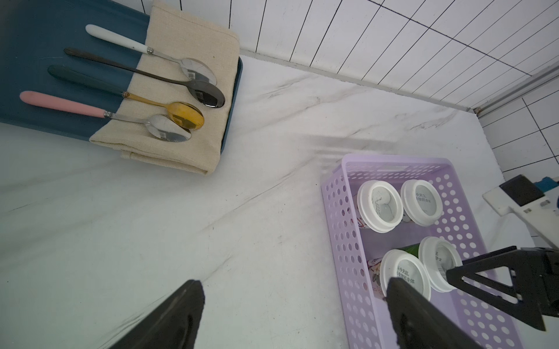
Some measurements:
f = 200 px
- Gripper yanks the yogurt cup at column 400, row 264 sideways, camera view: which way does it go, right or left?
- left
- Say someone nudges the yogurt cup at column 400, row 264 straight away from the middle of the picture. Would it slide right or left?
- right
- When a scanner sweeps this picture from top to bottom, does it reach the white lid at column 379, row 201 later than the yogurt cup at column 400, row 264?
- no
